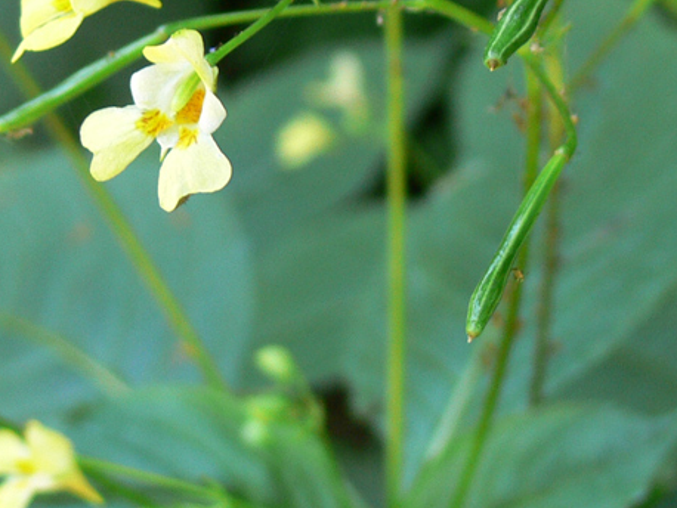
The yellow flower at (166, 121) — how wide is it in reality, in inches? Probably around 0.3 inches.
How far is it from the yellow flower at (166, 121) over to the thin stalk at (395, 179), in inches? Around 2.2 inches.
